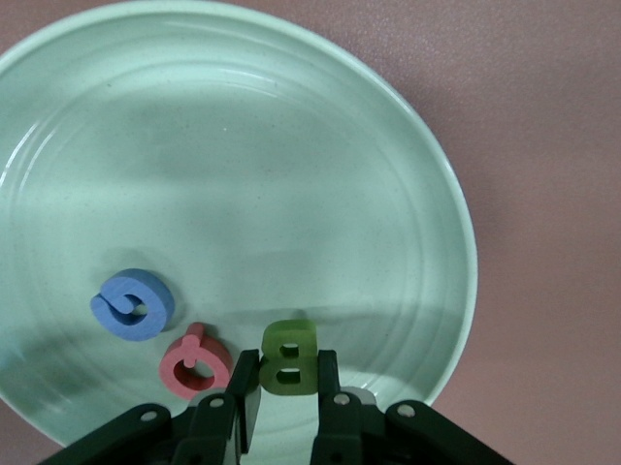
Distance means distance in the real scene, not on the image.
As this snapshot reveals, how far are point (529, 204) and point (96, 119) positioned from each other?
168 mm

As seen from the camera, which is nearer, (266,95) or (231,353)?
(266,95)

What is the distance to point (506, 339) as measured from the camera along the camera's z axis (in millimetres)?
172

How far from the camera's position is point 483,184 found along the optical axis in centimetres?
14.7

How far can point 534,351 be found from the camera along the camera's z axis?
0.17 meters

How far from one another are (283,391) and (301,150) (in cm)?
9.6

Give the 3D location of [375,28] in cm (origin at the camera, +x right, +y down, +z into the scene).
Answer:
(2.2, -7.1, 12.9)

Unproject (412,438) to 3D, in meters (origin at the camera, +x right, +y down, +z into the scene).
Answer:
(0.026, 0.054, 0.099)

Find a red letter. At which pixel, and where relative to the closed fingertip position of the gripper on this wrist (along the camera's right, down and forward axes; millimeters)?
[196, 361], offset (-44, 0, 11)

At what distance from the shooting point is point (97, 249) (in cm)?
15.5

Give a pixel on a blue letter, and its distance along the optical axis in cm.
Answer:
(134, 305), 15.8 cm

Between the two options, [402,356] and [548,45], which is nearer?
[548,45]

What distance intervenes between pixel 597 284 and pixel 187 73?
0.610 feet

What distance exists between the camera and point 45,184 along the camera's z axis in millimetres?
142

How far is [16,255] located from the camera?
14.9 cm

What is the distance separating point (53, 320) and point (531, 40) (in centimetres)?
21.9

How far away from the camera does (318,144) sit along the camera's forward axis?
137 millimetres

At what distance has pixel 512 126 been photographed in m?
0.14
